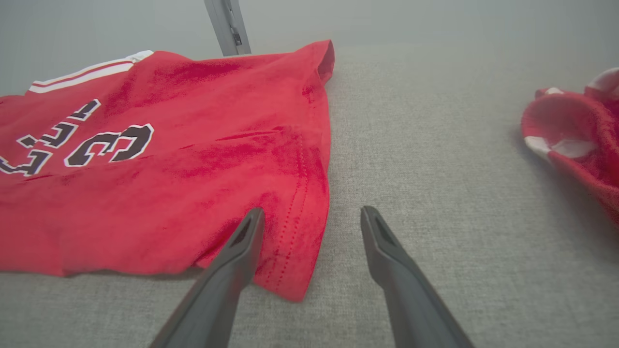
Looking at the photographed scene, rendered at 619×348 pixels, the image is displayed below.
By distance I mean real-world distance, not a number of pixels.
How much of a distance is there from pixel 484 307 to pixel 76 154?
0.291m

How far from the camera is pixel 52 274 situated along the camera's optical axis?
0.127 metres

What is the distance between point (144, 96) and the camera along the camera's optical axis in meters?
0.221

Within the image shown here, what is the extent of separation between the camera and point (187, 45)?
0.590 meters

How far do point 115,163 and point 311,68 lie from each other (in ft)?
0.545

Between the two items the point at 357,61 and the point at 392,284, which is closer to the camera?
the point at 392,284

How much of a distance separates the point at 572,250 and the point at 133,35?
840 millimetres

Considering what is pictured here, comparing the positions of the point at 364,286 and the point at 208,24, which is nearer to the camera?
the point at 364,286

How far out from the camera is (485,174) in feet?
0.470

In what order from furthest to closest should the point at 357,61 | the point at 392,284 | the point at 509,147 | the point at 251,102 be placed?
the point at 357,61, the point at 251,102, the point at 509,147, the point at 392,284

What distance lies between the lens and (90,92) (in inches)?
9.84

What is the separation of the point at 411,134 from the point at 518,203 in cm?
7.7

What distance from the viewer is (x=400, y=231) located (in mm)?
125

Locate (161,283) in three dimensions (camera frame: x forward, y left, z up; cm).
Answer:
(12.0, 7.4, -4.6)

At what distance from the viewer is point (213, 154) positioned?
142 millimetres

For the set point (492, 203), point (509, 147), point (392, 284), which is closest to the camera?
point (392, 284)

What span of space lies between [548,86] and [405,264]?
0.840ft

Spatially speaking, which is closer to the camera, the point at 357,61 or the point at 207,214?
the point at 207,214

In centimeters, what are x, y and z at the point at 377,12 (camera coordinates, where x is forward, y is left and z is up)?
(51.3, -15.2, 39.7)

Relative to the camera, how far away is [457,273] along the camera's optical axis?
0.111m

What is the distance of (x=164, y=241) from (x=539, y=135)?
0.232m

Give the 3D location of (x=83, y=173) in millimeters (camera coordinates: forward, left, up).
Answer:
(152, 146, 13)

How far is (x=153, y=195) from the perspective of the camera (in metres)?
0.136
